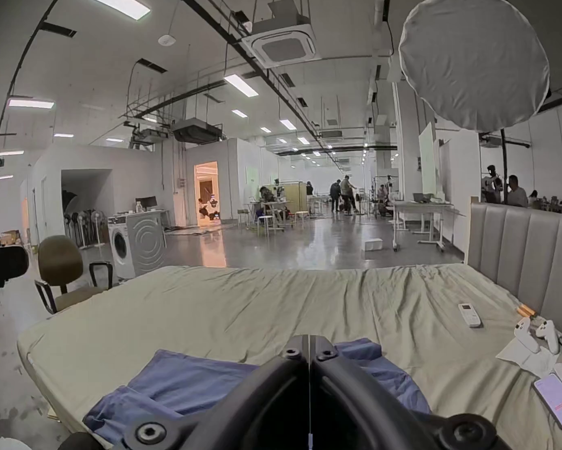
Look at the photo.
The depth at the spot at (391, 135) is 718.0 centimetres.
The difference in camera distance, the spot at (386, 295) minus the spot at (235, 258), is -296.7 centimetres.
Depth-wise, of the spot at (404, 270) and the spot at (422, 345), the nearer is the spot at (422, 345).
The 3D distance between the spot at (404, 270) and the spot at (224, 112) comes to 841.2 centimetres.
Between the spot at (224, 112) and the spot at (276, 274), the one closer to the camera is the spot at (276, 274).
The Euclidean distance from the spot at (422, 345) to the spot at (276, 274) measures 82.6 centimetres.
